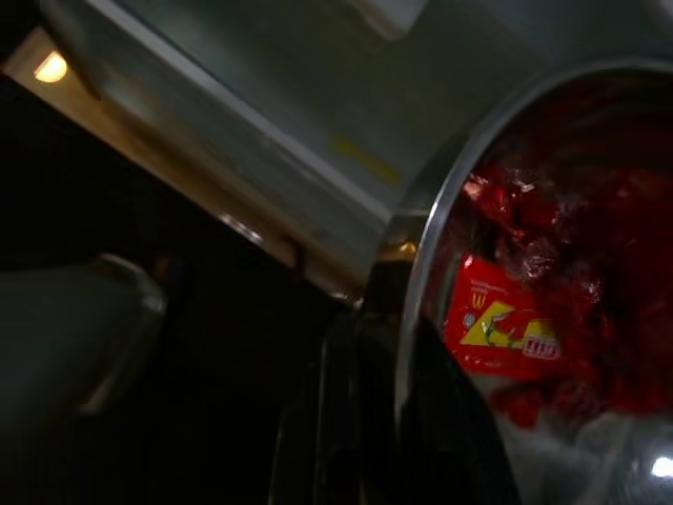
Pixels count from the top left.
Is the point at <478, 357> nearer to the camera than the point at <591, 245>, or the other way round?
(A) the point at <591, 245>
(B) the point at <478, 357>
Answer: B
Can you tell how far the point at <578, 312> is from the camera?
(A) 0.084 metres
(B) 0.021 metres
(C) 0.042 metres
(D) 0.166 metres
Answer: D
How far does the camera sit from the point at <483, 462>?
(A) 0.036 metres
(B) 0.020 metres
(C) 0.065 metres
(D) 0.118 metres
Answer: C
